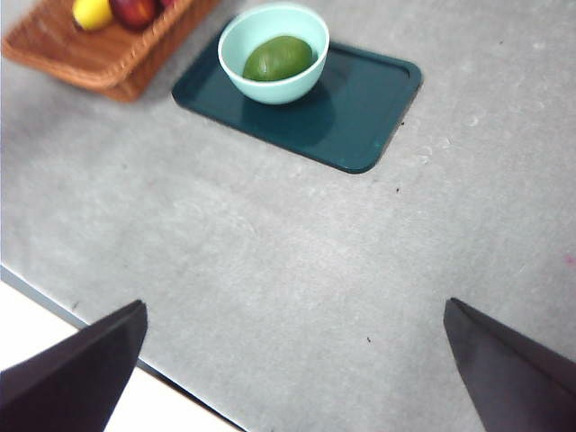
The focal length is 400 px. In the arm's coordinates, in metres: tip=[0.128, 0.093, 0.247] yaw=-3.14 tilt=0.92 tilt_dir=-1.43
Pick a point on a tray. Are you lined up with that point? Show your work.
Tray: pixel (360, 107)
Going straight down, the gripper lands at: (344, 400)
Gap right in the image ≈ 0.034 m
Gap up in the image ≈ 0.297 m
Image right, in the arm's axes = (cos(yaw), sin(yaw)) = (cos(-3.14), sin(-3.14)) = (-1.000, -0.002)
Image up, in the arm's axes = (-sin(yaw), cos(yaw)) = (0.002, -1.000)
Move = gap right × image right + gap up × image up = 0.034 × (-1.000, -0.002) + 0.297 × (0.002, -1.000) = (-0.033, -0.297) m
Target = tip + move = (0.128, 0.093) + (-0.033, -0.297) = (0.095, -0.204) m
Distance to move = √((-0.033)² + (-0.297)²) = 0.299 m
Lined up (within 0.02 m)? 0.299 ≥ 0.02, so no
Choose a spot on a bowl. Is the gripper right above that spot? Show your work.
Bowl: pixel (237, 40)
Going straight down, the gripper lands at: (344, 400)
Gap right in the image ≈ -0.095 m
Gap up in the image ≈ 0.358 m
Image right, in the arm's axes = (cos(yaw), sin(yaw)) = (cos(-3.14), sin(-3.14)) = (-1.000, -0.002)
Image up, in the arm's axes = (-sin(yaw), cos(yaw)) = (0.002, -1.000)
Move = gap right × image right + gap up × image up = -0.095 × (-1.000, -0.002) + 0.358 × (0.002, -1.000) = (0.096, -0.358) m
Target = tip + move = (0.128, 0.093) + (0.096, -0.358) = (0.224, -0.265) m
Distance to move = √(0.096² + (-0.358)²) = 0.371 m
Lined up (within 0.02 m)? 0.371 ≥ 0.02, so no
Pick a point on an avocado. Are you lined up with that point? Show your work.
Avocado: pixel (276, 58)
Going straight down, the gripper lands at: (344, 400)
Gap right in the image ≈ -0.050 m
Gap up in the image ≈ 0.326 m
Image right, in the arm's axes = (cos(yaw), sin(yaw)) = (cos(-3.14), sin(-3.14)) = (-1.000, -0.002)
Image up, in the arm's axes = (-sin(yaw), cos(yaw)) = (0.002, -1.000)
Move = gap right × image right + gap up × image up = -0.050 × (-1.000, -0.002) + 0.326 × (0.002, -1.000) = (0.051, -0.326) m
Target = tip + move = (0.128, 0.093) + (0.051, -0.326) = (0.179, -0.233) m
Distance to move = √(0.051² + (-0.326)²) = 0.330 m
Lined up (within 0.02 m)? 0.330 ≥ 0.02, so no
